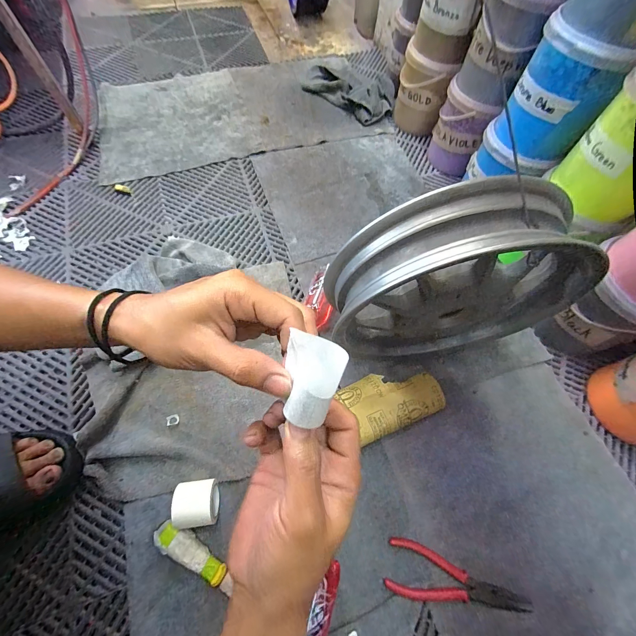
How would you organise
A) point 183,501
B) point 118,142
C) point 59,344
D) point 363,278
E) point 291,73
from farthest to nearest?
point 291,73 > point 118,142 > point 183,501 > point 363,278 > point 59,344

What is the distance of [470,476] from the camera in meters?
0.480

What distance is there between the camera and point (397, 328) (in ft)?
1.408

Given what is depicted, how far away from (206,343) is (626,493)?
2.243 feet

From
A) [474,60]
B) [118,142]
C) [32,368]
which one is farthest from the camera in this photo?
[118,142]

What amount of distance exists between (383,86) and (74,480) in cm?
109.8

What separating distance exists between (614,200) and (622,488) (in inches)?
18.06

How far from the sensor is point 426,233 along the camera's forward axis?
12.55 inches

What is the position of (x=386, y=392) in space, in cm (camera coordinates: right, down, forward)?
(11.1, 12.0, 49.4)

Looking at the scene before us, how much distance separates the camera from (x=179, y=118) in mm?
801

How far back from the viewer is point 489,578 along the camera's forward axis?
420 mm

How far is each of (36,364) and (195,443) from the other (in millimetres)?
317

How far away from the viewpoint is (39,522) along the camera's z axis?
425 mm

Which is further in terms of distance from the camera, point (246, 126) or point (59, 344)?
point (246, 126)

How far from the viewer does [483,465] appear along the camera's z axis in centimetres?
48.7

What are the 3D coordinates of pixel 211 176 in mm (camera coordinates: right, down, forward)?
(-256, -340, 735)

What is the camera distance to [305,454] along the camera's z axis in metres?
0.180

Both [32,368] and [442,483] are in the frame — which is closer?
[442,483]

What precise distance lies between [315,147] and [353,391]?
0.628m

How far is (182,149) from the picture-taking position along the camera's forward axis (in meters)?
0.760

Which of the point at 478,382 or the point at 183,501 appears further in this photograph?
the point at 478,382

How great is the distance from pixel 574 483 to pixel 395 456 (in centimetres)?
28.6

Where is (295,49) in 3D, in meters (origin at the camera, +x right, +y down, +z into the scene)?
(-0.079, -0.927, 1.054)
